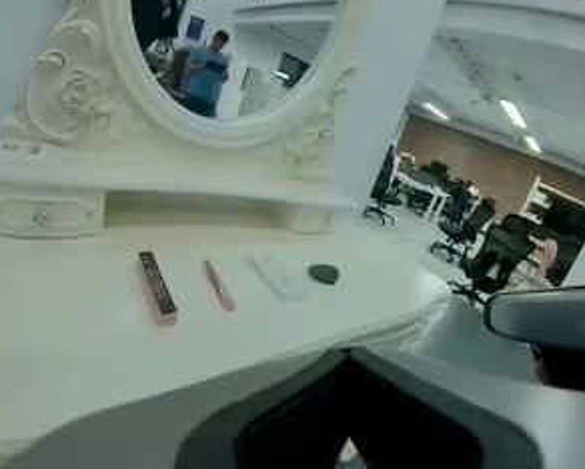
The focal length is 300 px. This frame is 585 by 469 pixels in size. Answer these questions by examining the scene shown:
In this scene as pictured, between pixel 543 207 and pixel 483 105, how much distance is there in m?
1.899

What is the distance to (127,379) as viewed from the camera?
0.266 metres

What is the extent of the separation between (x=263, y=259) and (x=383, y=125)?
63.9 centimetres

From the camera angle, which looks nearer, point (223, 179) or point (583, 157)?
point (223, 179)

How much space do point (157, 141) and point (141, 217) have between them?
5.61 inches

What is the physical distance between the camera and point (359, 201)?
1017 mm

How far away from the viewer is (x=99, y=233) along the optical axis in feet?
1.448

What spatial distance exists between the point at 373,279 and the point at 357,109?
479mm

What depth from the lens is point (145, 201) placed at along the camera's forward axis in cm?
56.6

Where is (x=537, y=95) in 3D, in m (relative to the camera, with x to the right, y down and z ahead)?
(3.251, -1.844, 2.996)

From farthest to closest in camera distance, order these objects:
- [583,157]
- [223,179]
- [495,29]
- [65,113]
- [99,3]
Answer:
[583,157] → [495,29] → [223,179] → [65,113] → [99,3]

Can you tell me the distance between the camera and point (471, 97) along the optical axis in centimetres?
372.0

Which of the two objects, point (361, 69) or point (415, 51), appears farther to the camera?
point (415, 51)

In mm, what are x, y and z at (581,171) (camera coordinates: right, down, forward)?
(4670, -953, 3533)

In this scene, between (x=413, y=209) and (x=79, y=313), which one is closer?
(x=79, y=313)

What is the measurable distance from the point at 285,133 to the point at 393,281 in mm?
413

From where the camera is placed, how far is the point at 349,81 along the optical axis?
69.1 cm

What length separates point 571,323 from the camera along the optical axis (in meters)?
0.106

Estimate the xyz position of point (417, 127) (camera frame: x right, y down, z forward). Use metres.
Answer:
(2.135, -1.848, 4.707)

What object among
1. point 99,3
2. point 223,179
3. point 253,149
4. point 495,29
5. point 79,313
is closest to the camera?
point 79,313

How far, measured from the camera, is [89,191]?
15.74 inches

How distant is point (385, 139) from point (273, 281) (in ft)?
2.275

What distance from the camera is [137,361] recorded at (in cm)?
28.7
